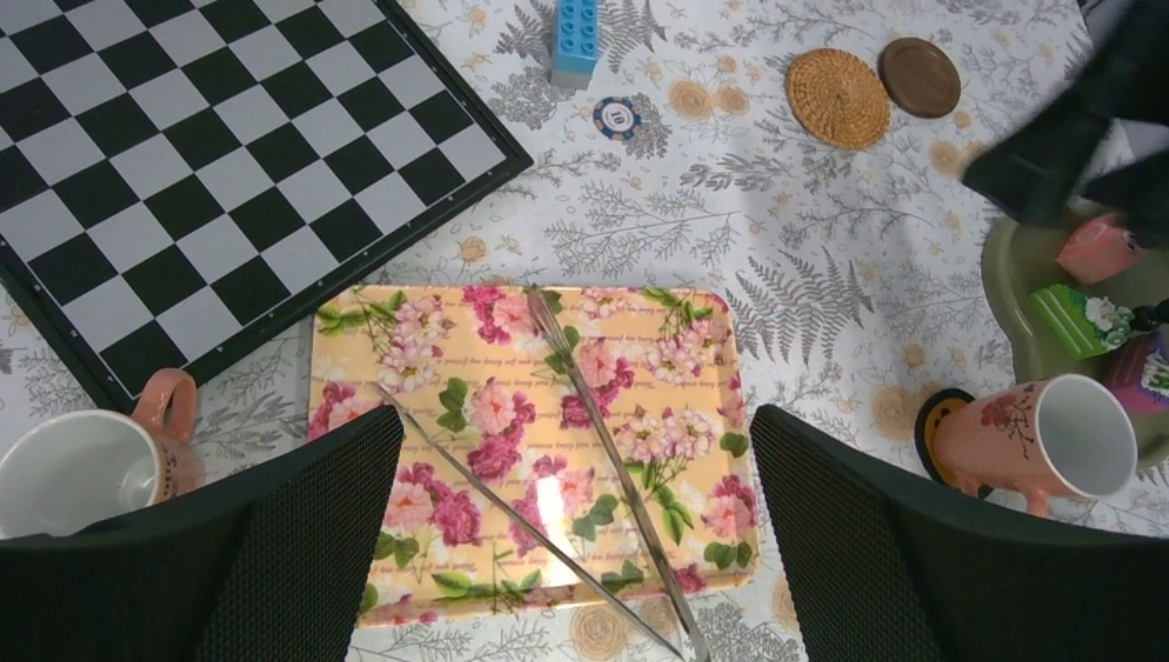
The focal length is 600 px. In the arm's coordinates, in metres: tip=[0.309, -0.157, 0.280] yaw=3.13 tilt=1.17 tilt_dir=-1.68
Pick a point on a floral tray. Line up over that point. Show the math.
Floral tray: at (444, 344)
Where the gripper would land: (493, 475)
Gap right in the picture: about -0.037 m
Gap up in the picture: about 0.088 m
Picture right, in the arm's axes = (cos(yaw), sin(yaw)) = (cos(3.13), sin(3.13)) = (-1.000, 0.012)
Picture up, in the arm's axes = (-sin(yaw), cos(yaw)) = (-0.012, -1.000)
Move = gap right * picture right + gap up * picture up = -0.037 * (-1.000, 0.012) + 0.088 * (-0.012, -1.000) = (0.036, -0.088) m
New position = tip + move = (0.309, -0.157) + (0.036, -0.088) = (0.345, -0.245) m
Distance to move = sqrt(0.036^2 + (-0.088)^2) = 0.095 m
Already lined up (within 0.02 m)? 0.095 >= 0.02, so no
